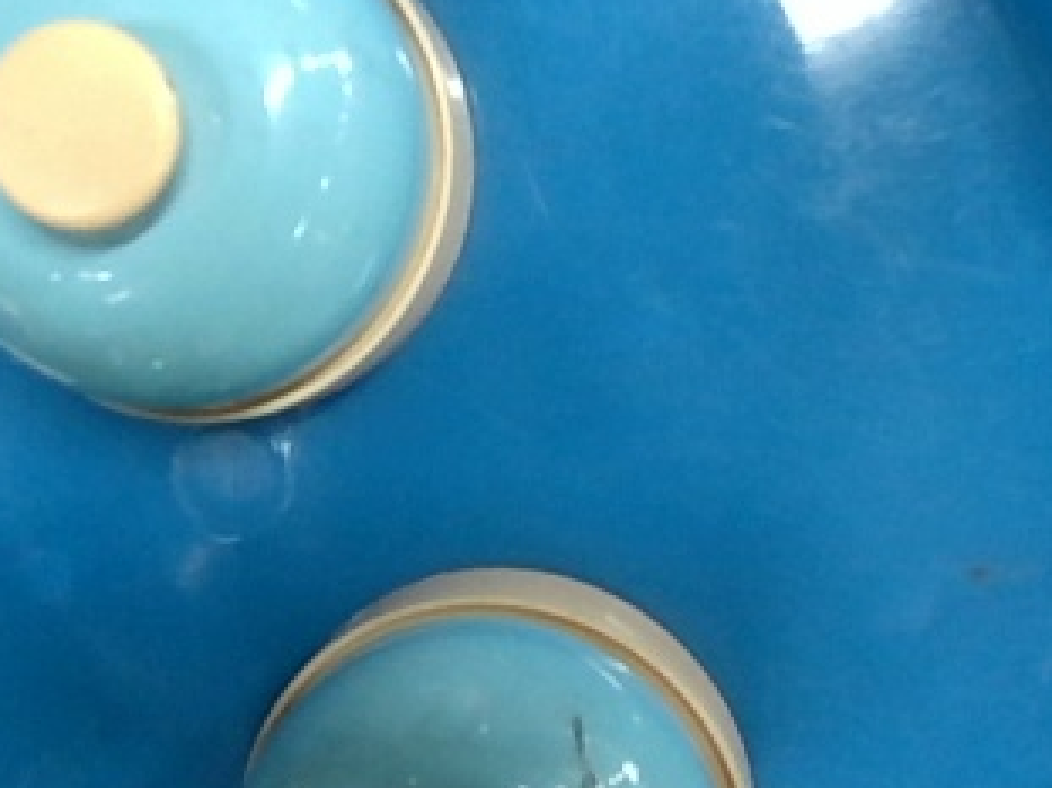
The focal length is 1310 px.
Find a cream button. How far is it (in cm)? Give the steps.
Location: (76, 113)
Opposite edges: (79, 21), (79, 231)
Span in pixels = 231 − 21 = 210 px
Real span ≈ 2.0 cm
Distance = focal length × real span ÷ span in pixels = 1310 × 2.0 ÷ 210 = 12.5 cm
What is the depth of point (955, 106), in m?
0.159
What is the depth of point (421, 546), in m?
0.172
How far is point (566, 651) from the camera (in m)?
0.144
